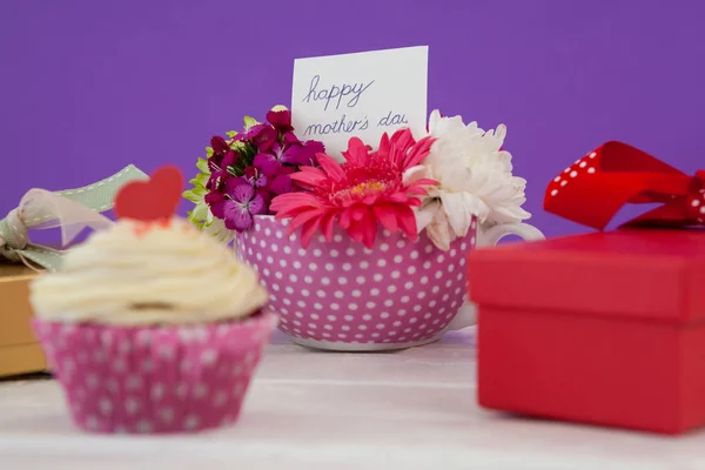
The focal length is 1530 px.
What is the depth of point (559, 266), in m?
0.51
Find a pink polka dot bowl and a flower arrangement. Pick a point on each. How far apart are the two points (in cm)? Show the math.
Pink polka dot bowl: at (358, 287), depth: about 64.5 cm
Flower arrangement: at (358, 182), depth: about 64.5 cm
Gap in the image plane: about 4.4 cm
Depth gap = 64.5 - 64.5 = 0.0 cm
Total distance = sqrt(gap in the image plane^2 + depth gap^2) = sqrt(4.4^2 + 0.0^2) = 4.4 cm
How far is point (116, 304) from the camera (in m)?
0.49
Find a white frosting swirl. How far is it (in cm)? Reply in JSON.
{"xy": [148, 279], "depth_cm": 49.2}
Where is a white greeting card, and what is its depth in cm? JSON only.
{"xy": [360, 95], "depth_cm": 69.0}
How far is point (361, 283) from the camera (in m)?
0.64
